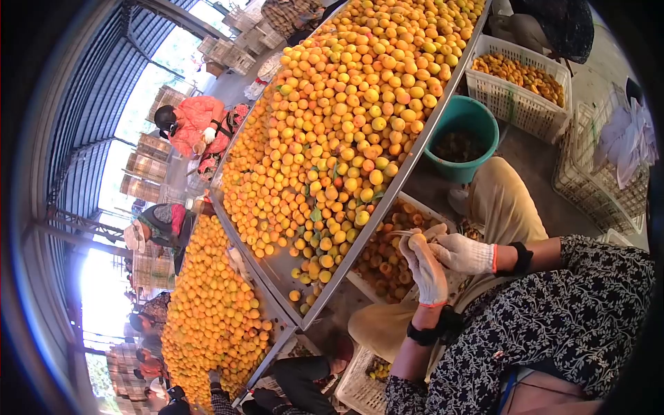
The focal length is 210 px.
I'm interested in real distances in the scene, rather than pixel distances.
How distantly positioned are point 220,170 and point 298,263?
2.643 ft

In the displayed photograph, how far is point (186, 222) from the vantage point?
4.228 feet

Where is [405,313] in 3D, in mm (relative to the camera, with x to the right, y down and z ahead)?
(170, 267, 501)

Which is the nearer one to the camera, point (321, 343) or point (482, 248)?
point (482, 248)

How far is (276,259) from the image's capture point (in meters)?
0.738

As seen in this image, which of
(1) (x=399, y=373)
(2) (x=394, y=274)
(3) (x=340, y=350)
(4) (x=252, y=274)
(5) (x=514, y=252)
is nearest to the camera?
(5) (x=514, y=252)

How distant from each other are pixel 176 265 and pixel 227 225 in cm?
94.8

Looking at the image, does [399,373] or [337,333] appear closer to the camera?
[399,373]

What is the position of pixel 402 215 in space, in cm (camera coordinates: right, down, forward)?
(20.7, 1.1, 70.1)

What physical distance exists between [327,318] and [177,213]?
120.3 centimetres

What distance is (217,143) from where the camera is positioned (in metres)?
1.217

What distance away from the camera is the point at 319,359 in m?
0.701

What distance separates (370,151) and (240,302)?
75.7cm

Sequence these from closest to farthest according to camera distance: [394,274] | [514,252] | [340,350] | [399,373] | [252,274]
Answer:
[514,252] → [399,373] → [394,274] → [252,274] → [340,350]

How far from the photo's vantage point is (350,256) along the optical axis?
533 millimetres

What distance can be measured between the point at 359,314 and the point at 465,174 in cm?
71.4

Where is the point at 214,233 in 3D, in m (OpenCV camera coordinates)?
(-0.650, 0.105, 0.943)

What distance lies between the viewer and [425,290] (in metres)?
0.320

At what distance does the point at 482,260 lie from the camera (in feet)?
0.936

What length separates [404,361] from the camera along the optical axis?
31.2cm

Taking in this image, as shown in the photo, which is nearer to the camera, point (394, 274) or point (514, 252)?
point (514, 252)

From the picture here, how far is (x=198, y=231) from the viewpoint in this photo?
1.070 meters

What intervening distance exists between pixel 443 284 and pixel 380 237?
41.3cm
